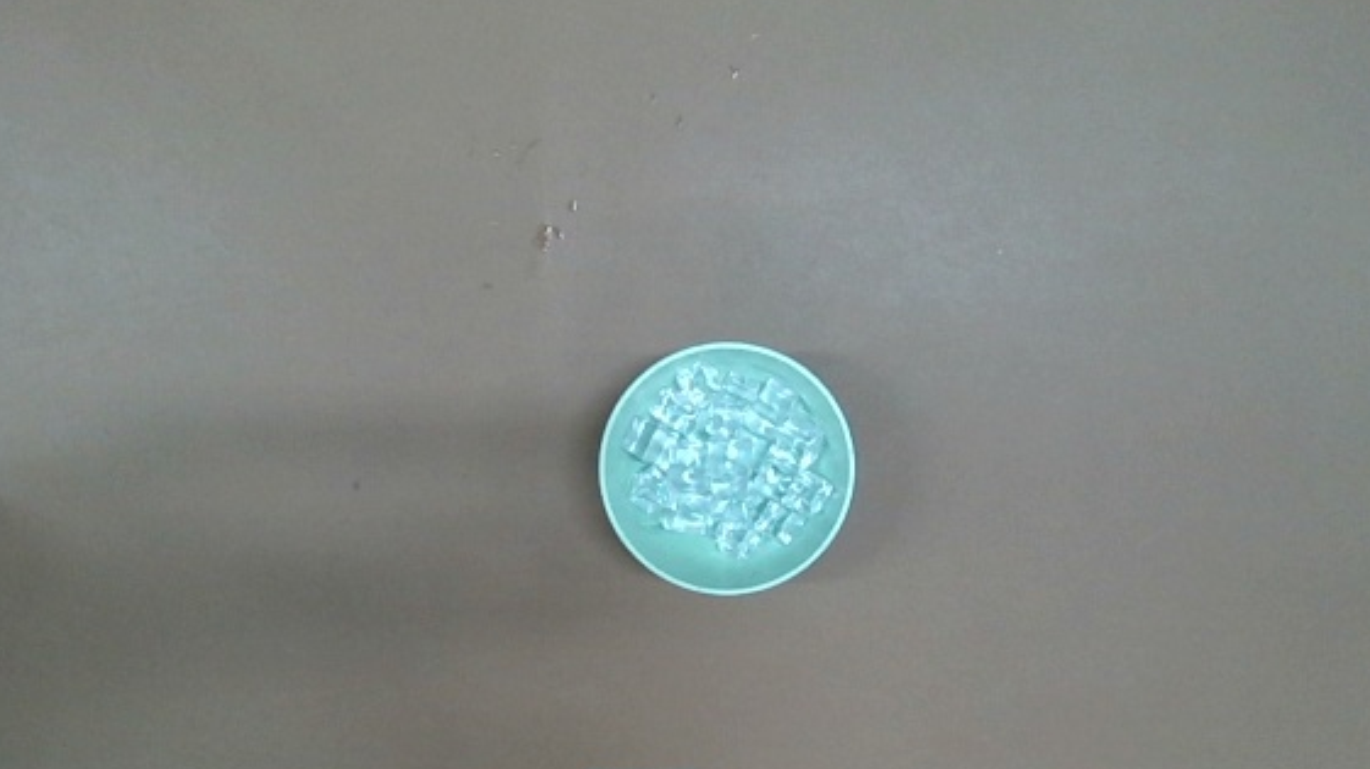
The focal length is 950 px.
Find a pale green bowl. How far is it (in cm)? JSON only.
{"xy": [685, 560], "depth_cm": 52.3}
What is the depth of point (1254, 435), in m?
0.532
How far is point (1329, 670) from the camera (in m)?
0.561
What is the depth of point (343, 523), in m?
0.559
